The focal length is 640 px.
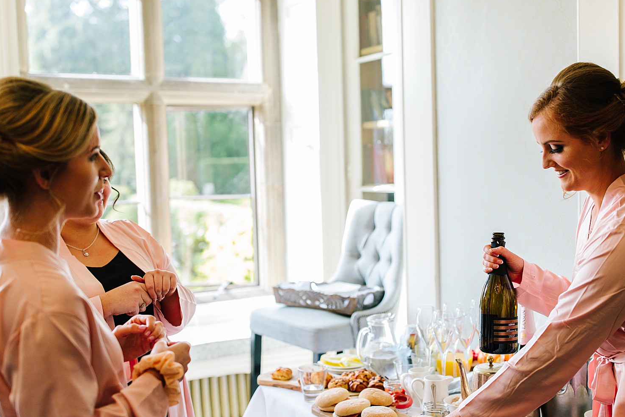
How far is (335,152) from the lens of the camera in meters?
4.33

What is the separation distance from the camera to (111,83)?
13.8 ft

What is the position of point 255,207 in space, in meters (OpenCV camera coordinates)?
(-0.41, 0.00, 4.71)

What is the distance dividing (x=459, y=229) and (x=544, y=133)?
1.74 meters

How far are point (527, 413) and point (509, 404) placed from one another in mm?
45

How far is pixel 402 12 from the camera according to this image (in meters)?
3.45

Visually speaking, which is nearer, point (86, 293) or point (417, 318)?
point (86, 293)

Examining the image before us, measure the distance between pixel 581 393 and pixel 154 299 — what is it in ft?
3.79

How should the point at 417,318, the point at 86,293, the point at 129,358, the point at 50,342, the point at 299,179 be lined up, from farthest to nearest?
the point at 299,179, the point at 417,318, the point at 86,293, the point at 129,358, the point at 50,342

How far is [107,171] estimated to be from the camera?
121cm

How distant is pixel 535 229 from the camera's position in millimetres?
2742

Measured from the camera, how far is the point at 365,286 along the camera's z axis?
3635 mm

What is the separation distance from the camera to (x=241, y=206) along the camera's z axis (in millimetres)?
4678

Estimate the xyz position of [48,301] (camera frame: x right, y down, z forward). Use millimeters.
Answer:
(-386, 136, 952)

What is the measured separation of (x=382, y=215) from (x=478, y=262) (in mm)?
789

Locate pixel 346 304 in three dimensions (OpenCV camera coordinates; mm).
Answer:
(181, 508, 3397)

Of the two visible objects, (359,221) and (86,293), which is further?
(359,221)

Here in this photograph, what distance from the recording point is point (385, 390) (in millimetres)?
1973

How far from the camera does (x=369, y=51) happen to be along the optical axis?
13.5 feet

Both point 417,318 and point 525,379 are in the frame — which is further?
point 417,318

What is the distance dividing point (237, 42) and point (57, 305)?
389 cm

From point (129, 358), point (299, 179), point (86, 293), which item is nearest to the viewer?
point (129, 358)

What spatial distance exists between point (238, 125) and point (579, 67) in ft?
11.3
